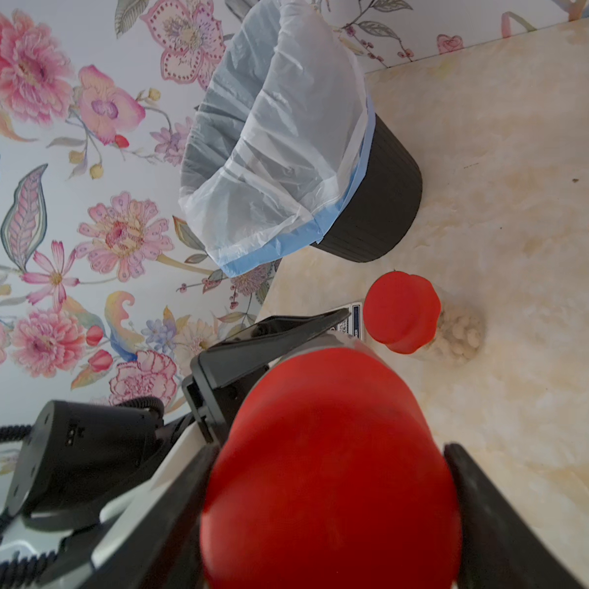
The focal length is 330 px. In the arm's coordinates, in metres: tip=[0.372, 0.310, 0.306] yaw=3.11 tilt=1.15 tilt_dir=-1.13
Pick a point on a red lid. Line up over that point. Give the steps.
Red lid: at (402, 310)
Going straight down, the gripper lands at: (330, 470)
Gap right in the image ≈ -0.073 m (measured in the arm's xy plane; from this camera angle, the point appears right of the landing spot)
Gap up in the image ≈ 0.120 m
Image right, in the arm's axes = (cos(yaw), sin(yaw)) = (cos(3.11), sin(3.11)) = (-1.000, 0.032)
Image up, in the arm's axes = (-sin(yaw), cos(yaw)) = (-0.032, -1.000)
Move = gap right × image right + gap up × image up = -0.073 × (-1.000, 0.032) + 0.120 × (-0.032, -1.000) = (0.069, -0.122) m
New position = tip + move = (0.372, 0.310) + (0.069, -0.122) = (0.441, 0.188) m
Length of the move = √(0.069² + (-0.122)²) = 0.140 m
Lined up already (within 0.02 m)? 0.140 ≥ 0.02, so no
